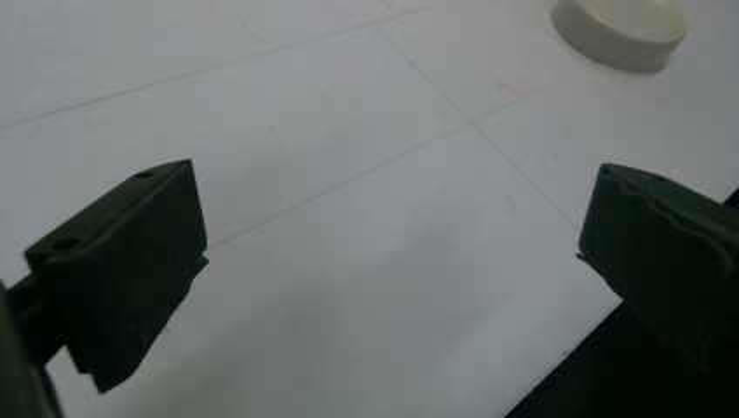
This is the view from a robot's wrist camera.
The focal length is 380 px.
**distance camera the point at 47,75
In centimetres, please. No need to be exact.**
Depth: 17 centimetres.

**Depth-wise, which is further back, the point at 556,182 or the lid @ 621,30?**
The lid @ 621,30, I'd say.

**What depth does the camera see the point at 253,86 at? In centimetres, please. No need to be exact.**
19 centimetres, roughly.

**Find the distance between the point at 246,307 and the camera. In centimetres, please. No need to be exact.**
The camera is 13 centimetres from the point at 246,307.

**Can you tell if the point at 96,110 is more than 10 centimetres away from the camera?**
yes

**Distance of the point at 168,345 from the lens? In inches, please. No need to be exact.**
The camera is 5 inches from the point at 168,345.

